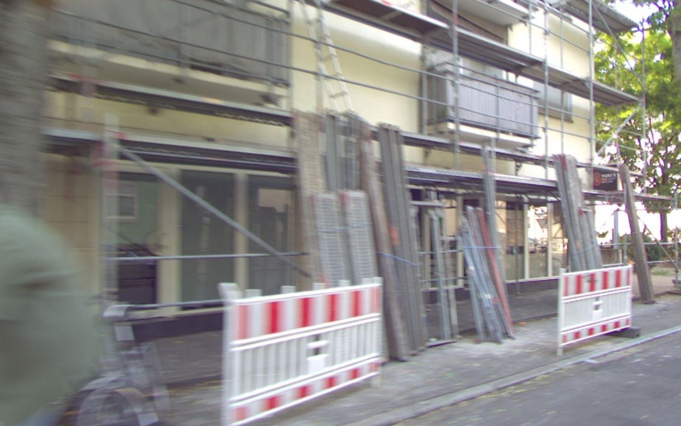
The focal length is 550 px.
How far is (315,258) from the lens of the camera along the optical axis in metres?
6.33

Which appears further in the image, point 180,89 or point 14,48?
point 180,89

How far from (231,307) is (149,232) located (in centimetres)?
158

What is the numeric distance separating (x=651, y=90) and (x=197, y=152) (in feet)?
53.1

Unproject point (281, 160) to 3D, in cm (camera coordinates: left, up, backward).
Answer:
(78, 67, -734)

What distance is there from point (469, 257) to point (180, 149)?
455 cm

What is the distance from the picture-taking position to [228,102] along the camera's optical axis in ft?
23.0

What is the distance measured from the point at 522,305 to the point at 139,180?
7.41 meters

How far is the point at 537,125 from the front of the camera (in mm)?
13670

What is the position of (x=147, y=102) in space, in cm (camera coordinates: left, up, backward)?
(242, 133, -698)

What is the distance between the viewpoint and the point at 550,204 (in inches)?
559

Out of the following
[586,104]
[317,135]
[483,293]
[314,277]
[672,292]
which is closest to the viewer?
[314,277]

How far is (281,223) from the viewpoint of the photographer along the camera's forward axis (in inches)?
350

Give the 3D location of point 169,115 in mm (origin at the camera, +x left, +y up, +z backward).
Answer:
(2342, 1288, -7654)

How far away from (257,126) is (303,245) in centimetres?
276

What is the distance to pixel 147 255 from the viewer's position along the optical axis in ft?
17.9

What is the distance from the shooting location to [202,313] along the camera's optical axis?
307 inches

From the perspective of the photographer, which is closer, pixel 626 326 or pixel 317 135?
pixel 317 135

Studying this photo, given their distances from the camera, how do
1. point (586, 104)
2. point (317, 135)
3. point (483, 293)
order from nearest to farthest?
point (317, 135)
point (483, 293)
point (586, 104)

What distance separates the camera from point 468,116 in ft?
35.1

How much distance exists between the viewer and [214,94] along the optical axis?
26.2 feet

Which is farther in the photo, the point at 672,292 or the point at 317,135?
the point at 672,292

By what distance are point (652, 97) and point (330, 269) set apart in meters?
13.6
